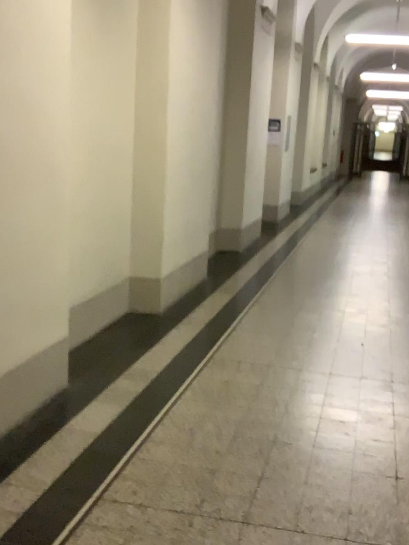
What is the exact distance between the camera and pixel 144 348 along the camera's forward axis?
5.00 metres

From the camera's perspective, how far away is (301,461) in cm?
345

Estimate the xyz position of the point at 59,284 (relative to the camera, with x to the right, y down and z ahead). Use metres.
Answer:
(-0.81, 0.07, 4.14)

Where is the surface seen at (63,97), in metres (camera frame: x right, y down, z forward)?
(-0.76, -0.94, 3.97)

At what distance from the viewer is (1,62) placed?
127 inches

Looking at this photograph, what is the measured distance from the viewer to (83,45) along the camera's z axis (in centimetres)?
468

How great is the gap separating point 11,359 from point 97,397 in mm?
736

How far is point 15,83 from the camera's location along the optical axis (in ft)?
11.0

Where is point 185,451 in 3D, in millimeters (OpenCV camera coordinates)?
(-90, 864, 3508)

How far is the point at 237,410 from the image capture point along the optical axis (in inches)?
159

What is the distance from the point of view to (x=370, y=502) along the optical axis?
3079mm

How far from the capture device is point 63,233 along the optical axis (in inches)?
168

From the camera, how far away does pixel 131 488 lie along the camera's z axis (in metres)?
3.11
